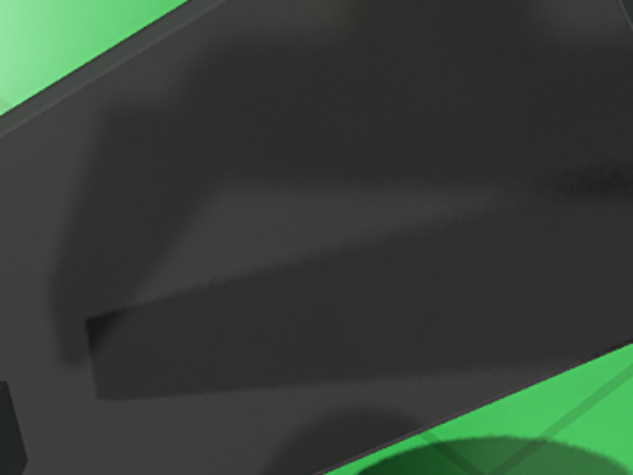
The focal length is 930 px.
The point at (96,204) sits 5.1 in from the camera.
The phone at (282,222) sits 5.0 in from the camera.
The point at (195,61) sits 4.7 in from the camera.
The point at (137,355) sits 5.5 in from the camera.
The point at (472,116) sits 4.6 in from the camera.
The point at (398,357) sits 5.3 in from the camera.
